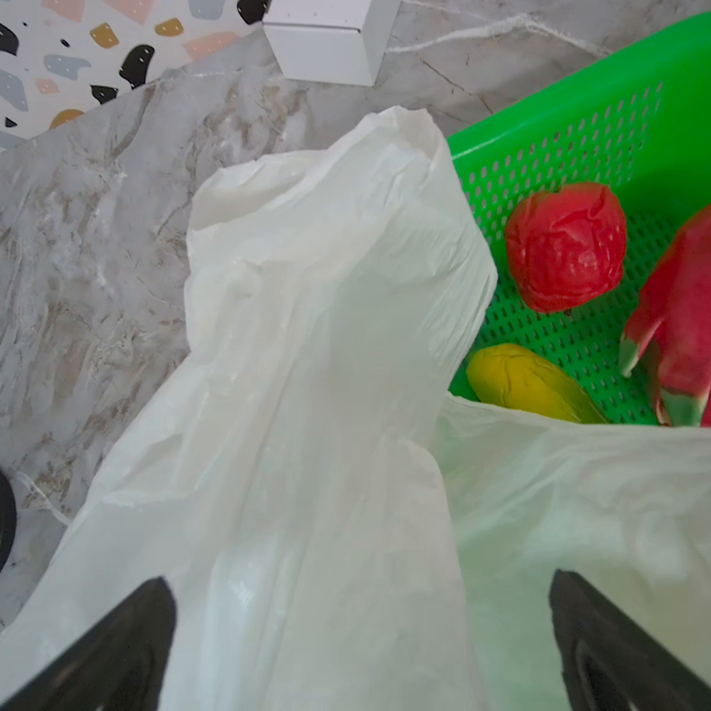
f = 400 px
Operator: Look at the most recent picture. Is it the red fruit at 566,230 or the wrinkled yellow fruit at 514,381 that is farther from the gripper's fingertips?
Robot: red fruit
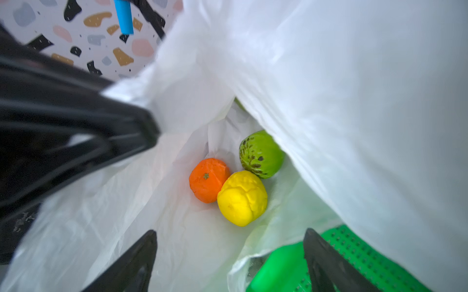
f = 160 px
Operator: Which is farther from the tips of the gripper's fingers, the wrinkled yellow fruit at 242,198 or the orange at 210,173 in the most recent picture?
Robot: orange
